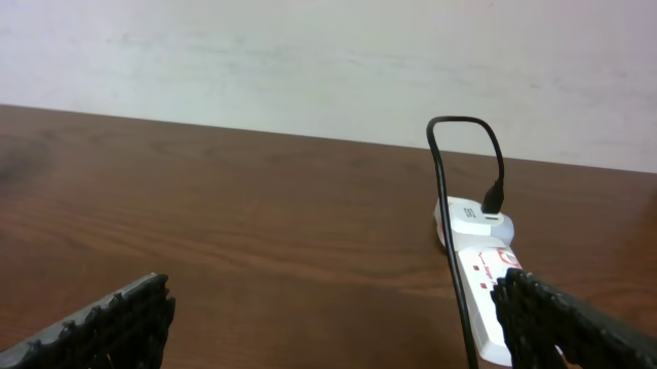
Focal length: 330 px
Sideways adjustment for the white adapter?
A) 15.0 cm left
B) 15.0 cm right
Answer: B)
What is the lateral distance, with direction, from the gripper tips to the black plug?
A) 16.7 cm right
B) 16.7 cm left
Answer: A)
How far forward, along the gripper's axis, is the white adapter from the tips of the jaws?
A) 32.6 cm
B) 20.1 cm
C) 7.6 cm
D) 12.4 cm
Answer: B)
